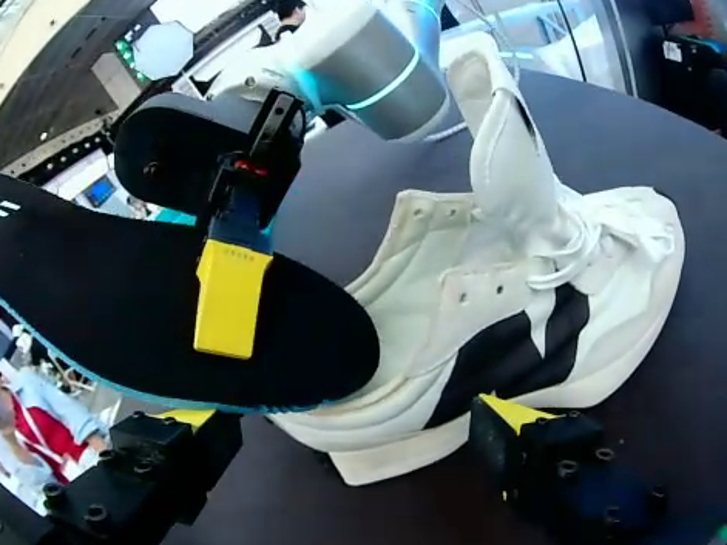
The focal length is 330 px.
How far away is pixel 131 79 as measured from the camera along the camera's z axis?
455.0cm

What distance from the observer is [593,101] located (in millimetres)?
357

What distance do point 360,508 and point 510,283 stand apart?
0.162m

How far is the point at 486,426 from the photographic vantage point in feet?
0.289

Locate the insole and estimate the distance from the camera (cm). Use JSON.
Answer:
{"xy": [99, 286], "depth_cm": 8.8}

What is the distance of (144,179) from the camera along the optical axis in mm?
152

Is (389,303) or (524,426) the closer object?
(524,426)

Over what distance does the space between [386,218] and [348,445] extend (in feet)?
0.970

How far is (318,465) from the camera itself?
0.666 ft

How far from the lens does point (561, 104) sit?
1.292 feet

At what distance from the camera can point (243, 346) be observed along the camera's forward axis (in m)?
0.107

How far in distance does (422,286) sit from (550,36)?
120.22 inches

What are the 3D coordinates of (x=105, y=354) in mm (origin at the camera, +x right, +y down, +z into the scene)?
(-82, 26, 78)

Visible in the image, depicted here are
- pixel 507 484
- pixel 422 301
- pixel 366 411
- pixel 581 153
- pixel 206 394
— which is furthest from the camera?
pixel 581 153

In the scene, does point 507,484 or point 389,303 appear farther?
point 389,303

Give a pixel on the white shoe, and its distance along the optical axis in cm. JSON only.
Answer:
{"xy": [514, 300], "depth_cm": 12.0}

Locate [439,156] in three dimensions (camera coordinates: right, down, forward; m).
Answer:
(0.111, -0.169, 0.448)

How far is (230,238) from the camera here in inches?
4.52

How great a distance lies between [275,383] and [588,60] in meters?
2.150
